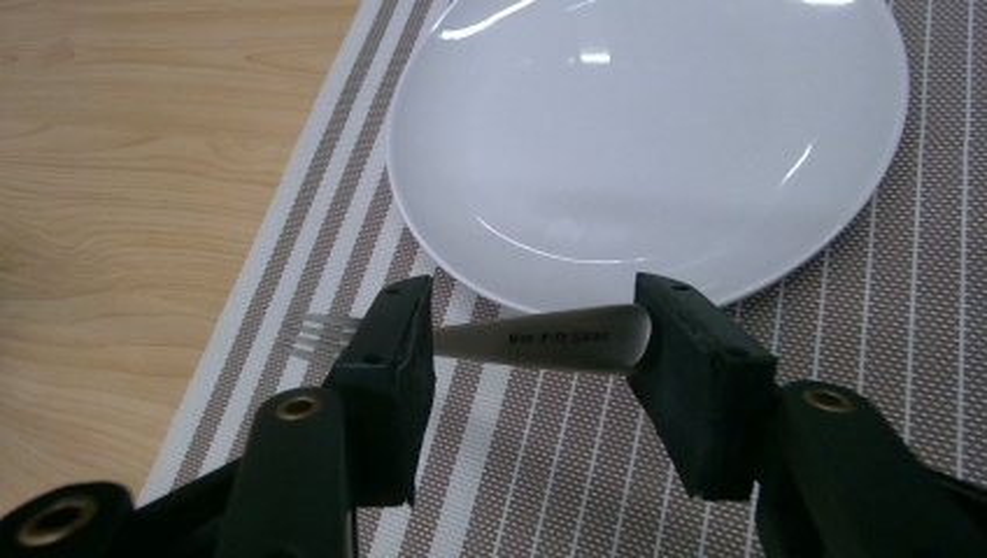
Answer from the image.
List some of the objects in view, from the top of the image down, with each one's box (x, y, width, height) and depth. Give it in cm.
white plate: [389, 0, 519, 312]; 22.3 cm
striped placemat: [142, 0, 845, 556]; 16.7 cm

